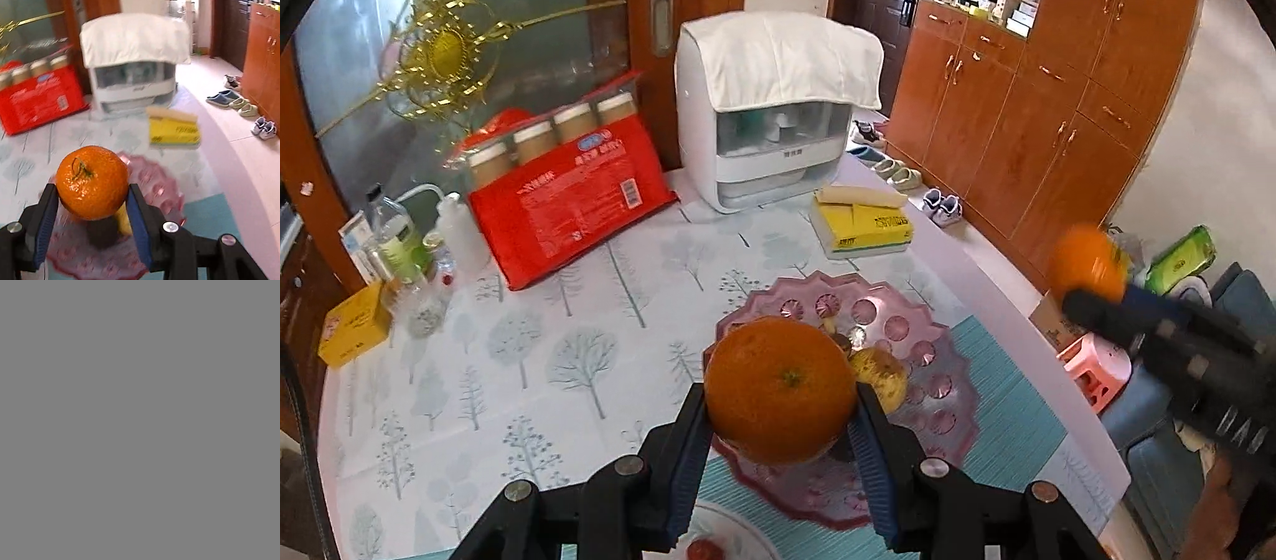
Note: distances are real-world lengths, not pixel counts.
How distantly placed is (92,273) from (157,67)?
0.52 metres

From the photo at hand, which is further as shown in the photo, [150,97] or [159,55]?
[150,97]

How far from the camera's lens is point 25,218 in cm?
7.7

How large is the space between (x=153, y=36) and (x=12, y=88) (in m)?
0.43

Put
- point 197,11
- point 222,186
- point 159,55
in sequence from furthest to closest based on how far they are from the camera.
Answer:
point 197,11 → point 159,55 → point 222,186

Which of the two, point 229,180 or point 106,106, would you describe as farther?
point 106,106

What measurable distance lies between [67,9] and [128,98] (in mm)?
366

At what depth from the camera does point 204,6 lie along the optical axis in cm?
254.2

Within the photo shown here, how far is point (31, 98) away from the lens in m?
0.54

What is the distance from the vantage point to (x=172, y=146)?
1.723 feet

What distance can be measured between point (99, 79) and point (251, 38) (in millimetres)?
1885

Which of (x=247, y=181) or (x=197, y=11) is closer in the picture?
(x=247, y=181)

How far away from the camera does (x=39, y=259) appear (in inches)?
2.55

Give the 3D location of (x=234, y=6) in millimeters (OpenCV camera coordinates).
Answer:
(1479, -1809, 2174)

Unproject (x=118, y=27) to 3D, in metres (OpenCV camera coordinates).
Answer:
(-0.041, -0.286, 0.457)

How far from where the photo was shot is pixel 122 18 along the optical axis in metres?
0.46

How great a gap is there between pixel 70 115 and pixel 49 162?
0.21 metres

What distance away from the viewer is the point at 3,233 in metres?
0.06

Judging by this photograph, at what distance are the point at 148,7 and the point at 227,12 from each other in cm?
265.8

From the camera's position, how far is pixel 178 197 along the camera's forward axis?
35.3 cm

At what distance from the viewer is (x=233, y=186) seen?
44.3cm

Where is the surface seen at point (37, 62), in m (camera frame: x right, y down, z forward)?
(-0.308, -0.245, 0.534)

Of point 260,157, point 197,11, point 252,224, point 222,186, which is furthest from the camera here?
point 197,11
